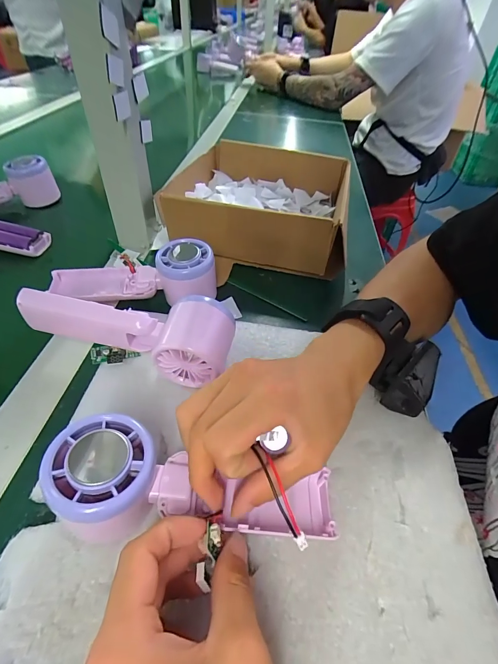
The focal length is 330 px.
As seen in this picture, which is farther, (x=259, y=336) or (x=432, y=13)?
(x=432, y=13)

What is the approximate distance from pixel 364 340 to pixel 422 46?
107.2cm

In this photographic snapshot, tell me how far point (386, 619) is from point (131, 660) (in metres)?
0.137

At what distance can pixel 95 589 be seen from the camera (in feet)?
0.600

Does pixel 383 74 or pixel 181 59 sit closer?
pixel 383 74

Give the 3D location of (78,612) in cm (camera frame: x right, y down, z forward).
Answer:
(-8.9, 14.7, 17.5)

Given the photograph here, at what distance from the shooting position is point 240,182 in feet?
1.661

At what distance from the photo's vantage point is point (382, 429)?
259 millimetres

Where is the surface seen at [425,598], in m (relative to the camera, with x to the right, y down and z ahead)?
(0.098, 0.149, 0.187)

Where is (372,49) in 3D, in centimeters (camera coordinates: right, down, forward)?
(34.3, -78.6, 93.0)

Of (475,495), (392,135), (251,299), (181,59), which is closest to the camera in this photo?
(475,495)

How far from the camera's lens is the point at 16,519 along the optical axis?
21.1cm

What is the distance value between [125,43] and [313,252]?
0.264m

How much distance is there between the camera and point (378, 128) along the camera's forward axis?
1.080 metres

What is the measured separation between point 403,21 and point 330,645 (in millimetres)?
1214

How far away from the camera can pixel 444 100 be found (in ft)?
3.292

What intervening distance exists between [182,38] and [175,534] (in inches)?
94.15

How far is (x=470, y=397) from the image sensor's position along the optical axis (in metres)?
0.625

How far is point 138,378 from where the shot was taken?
0.919 feet

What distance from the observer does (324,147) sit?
96.5 cm

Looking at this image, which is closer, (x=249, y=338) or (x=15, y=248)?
(x=249, y=338)

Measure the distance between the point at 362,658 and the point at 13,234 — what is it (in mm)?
503

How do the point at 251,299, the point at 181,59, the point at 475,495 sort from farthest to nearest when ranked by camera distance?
1. the point at 181,59
2. the point at 251,299
3. the point at 475,495
